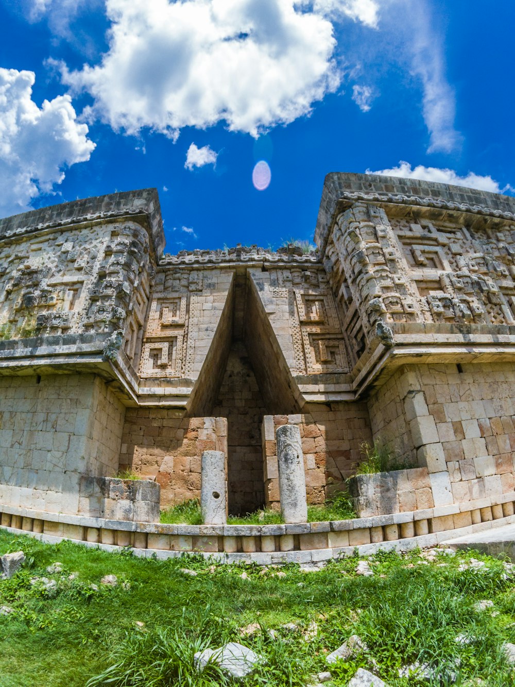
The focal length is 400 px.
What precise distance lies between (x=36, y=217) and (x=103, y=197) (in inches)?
78.4

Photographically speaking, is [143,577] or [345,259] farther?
[345,259]

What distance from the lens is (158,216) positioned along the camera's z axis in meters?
11.0

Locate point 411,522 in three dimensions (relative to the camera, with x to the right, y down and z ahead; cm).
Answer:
(240, 279, 620)

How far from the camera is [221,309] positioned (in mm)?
10477

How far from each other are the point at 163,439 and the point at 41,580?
4.46m

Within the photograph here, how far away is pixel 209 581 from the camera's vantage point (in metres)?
4.83

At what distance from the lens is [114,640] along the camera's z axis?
138 inches

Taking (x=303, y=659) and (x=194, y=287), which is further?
(x=194, y=287)

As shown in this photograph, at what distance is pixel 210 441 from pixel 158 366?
2.32m

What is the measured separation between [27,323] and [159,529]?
584 cm

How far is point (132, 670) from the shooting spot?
117 inches

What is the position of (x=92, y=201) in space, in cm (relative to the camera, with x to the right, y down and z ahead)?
(-437, -376, 1054)

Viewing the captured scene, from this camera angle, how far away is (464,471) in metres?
6.93

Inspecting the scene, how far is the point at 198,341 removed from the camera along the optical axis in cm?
998

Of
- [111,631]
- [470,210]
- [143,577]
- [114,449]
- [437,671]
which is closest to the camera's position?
[437,671]

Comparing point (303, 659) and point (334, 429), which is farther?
point (334, 429)

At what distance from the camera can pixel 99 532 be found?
6383 millimetres

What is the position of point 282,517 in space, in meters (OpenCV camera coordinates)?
(0.39, 2.75, 6.27)

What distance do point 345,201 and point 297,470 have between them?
21.9ft

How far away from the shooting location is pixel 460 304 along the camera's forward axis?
8.52m

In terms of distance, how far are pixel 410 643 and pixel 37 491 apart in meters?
6.49

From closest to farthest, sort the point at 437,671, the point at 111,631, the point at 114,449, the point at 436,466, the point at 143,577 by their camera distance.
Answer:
the point at 437,671
the point at 111,631
the point at 143,577
the point at 436,466
the point at 114,449
